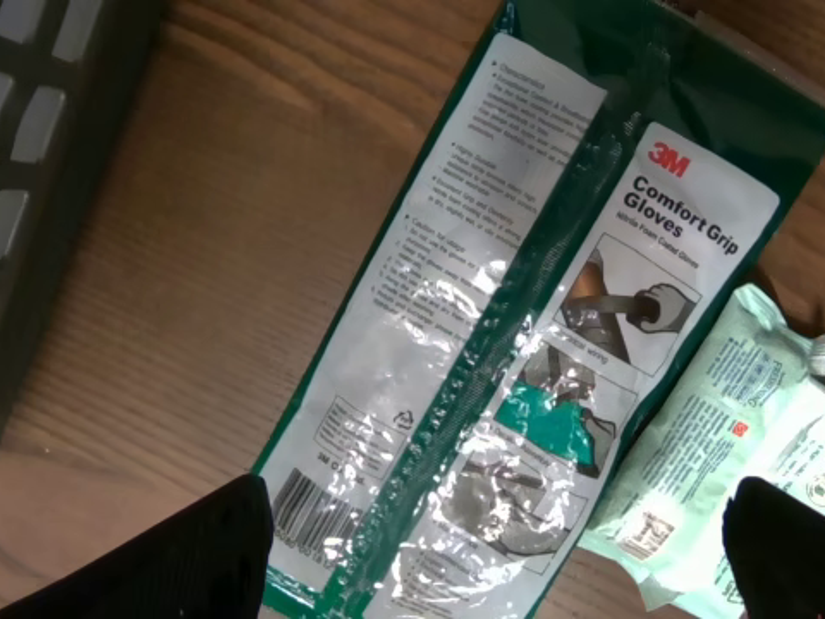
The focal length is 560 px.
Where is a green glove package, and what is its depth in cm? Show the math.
Location: (624, 147)
Opposite edges: (374, 242), (644, 413)
Size in the image = sqrt((644 - 374)^2 + (413 - 242)^2) = 320 px
Physical size ≈ 12.8 cm
Depth = focal length * physical size / size in the image = 560 * 12.8 / 320 = 22.4 cm
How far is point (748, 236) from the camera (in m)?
0.218
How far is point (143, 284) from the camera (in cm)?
24.2
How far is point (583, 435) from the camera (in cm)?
22.3
